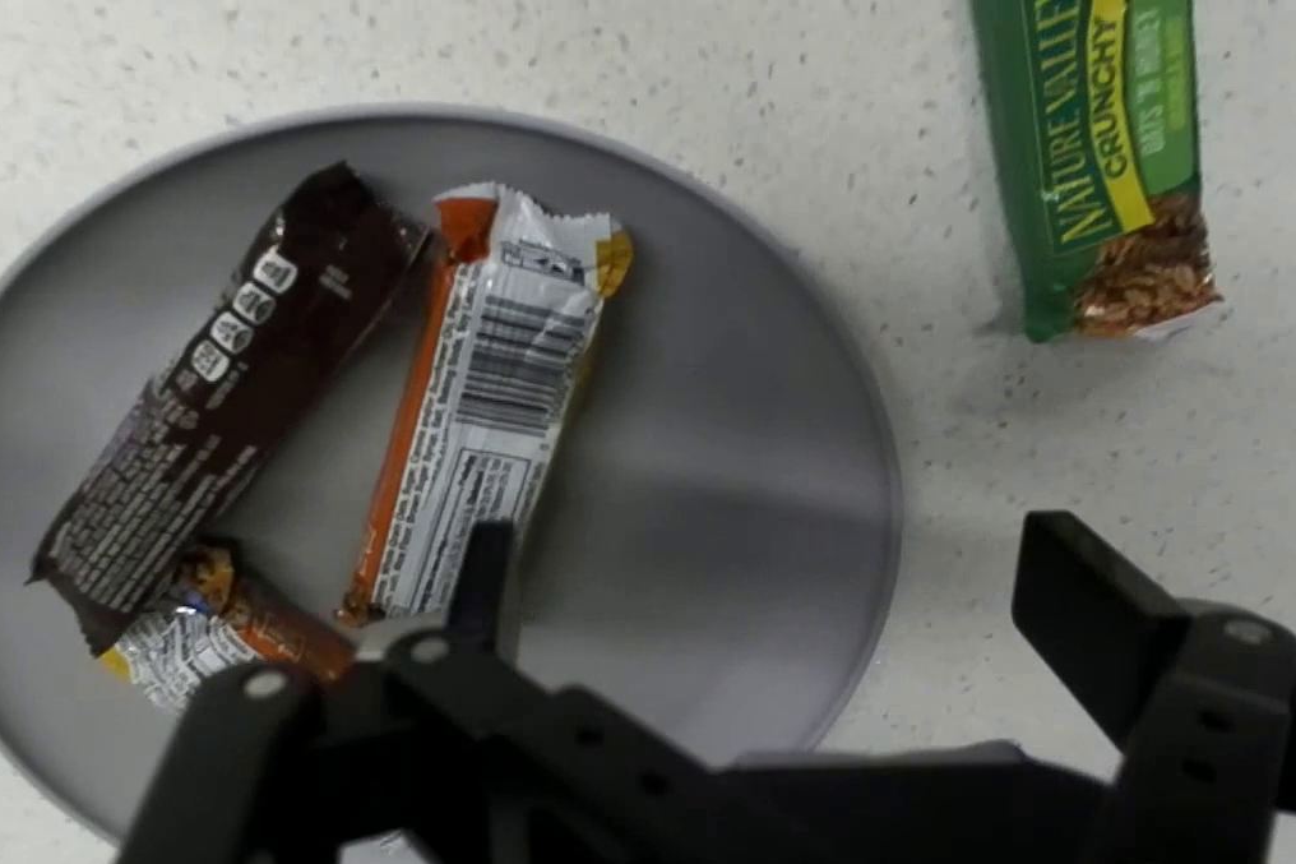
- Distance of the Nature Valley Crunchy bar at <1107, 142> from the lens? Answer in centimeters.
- 21.6 centimeters.
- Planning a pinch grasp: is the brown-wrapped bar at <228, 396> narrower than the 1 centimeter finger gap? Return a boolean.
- False
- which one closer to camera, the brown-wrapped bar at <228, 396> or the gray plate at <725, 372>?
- The brown-wrapped bar.
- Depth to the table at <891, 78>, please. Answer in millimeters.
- 226 millimeters.
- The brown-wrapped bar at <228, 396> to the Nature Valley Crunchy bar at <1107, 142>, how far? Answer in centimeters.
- 21.0 centimeters.
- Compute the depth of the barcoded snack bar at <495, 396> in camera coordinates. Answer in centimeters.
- 22.0 centimeters.
